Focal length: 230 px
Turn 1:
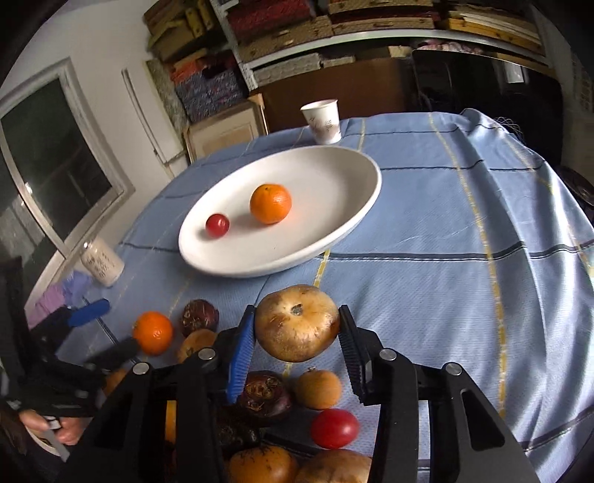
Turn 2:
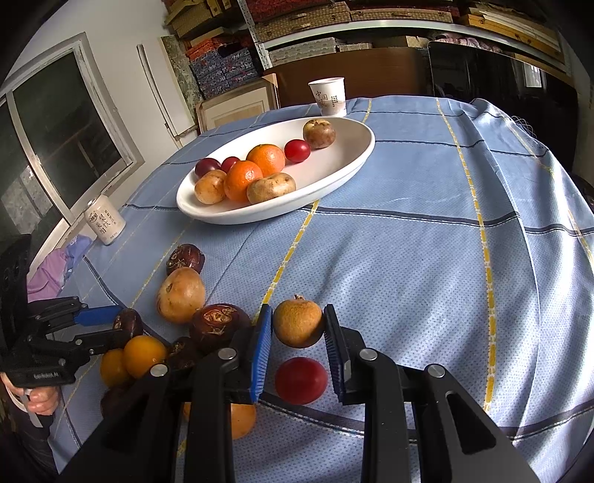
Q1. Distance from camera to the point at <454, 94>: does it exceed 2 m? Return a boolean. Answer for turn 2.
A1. False

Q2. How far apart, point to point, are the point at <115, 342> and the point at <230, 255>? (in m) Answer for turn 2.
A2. 0.135 m

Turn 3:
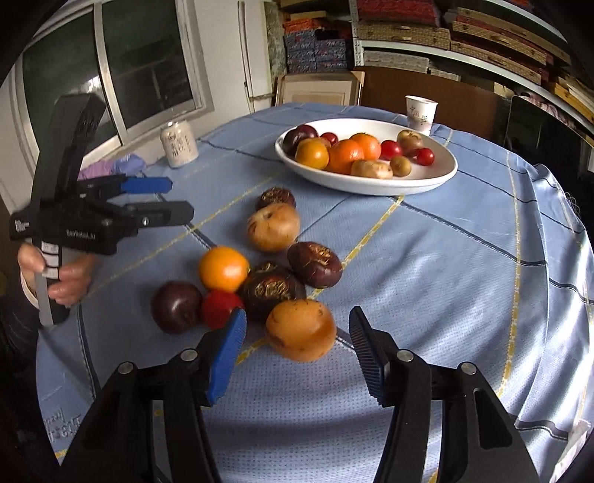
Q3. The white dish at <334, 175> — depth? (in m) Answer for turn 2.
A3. 0.179 m

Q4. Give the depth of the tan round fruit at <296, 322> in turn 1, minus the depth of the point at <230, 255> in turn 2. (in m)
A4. -0.098 m

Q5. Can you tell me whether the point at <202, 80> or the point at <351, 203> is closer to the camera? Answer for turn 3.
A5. The point at <351, 203>

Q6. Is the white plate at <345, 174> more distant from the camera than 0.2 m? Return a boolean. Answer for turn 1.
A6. True

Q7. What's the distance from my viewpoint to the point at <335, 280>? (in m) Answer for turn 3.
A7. 0.155 m

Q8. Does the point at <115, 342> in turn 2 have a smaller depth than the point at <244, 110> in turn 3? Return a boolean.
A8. True

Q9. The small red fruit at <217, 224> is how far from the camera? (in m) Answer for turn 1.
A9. 0.265 m

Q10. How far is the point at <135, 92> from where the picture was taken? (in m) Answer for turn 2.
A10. 0.893 m

